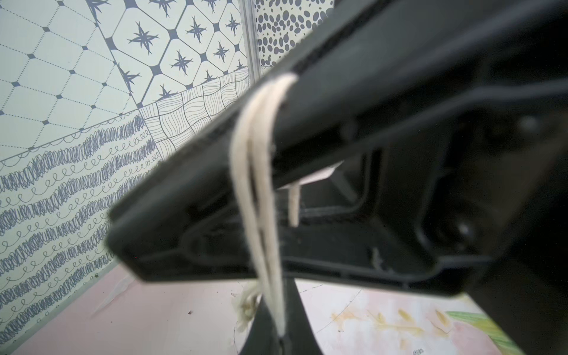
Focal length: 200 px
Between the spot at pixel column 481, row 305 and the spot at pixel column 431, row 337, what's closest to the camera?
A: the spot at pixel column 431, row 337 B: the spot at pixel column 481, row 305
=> B
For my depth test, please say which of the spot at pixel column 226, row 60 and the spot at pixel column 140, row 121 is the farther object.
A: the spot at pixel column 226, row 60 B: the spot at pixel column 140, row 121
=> A
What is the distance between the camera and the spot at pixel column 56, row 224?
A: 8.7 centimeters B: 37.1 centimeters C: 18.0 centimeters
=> B
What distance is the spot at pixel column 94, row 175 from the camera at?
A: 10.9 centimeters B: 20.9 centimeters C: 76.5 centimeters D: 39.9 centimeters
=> D
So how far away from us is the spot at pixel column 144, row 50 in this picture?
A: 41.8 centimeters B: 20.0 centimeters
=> A
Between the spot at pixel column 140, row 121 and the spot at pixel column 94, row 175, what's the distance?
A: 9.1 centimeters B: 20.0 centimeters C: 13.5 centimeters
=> C
